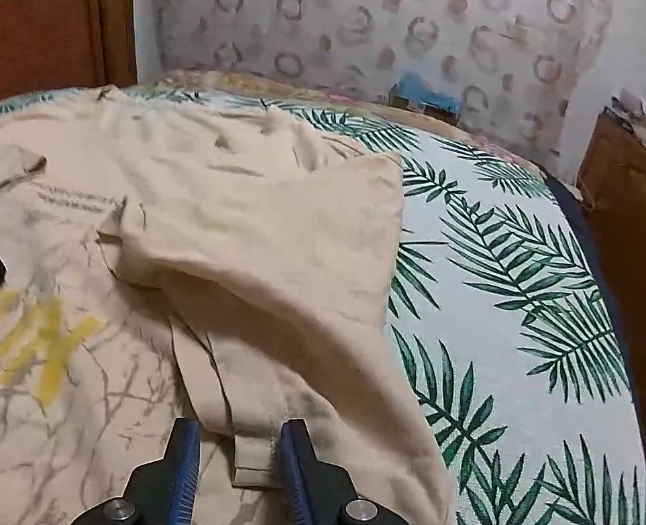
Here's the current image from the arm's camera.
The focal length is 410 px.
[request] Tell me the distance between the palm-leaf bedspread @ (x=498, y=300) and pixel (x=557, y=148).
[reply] 212.6 centimeters.
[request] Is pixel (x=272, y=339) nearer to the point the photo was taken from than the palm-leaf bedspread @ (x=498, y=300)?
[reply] Yes.
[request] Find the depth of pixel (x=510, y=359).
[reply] 18.1 centimeters.
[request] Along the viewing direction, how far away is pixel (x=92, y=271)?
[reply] 18.0 centimeters.
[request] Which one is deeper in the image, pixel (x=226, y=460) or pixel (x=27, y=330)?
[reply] Pixel (x=27, y=330).
